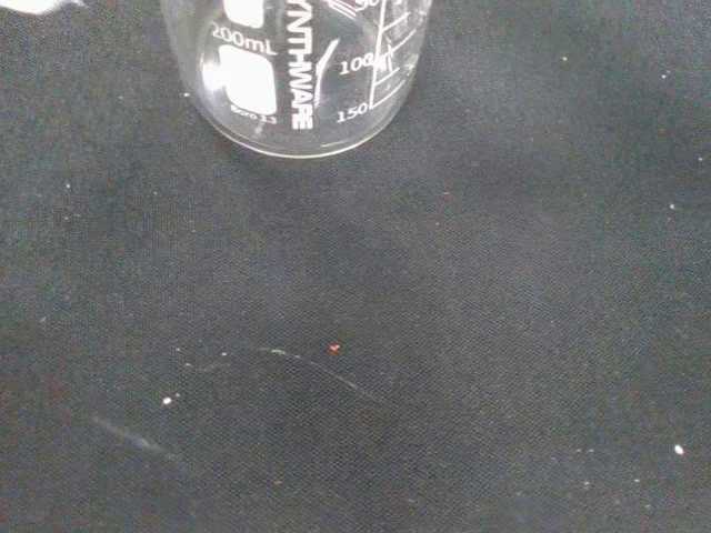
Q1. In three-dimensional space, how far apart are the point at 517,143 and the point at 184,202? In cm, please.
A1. Roughly 8.8 centimeters.

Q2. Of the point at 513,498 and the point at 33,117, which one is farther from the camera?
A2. The point at 33,117.

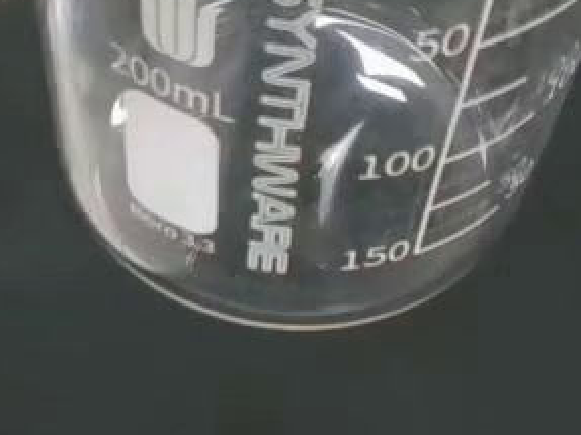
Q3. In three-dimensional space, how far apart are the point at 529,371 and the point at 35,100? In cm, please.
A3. Roughly 16.2 centimeters.

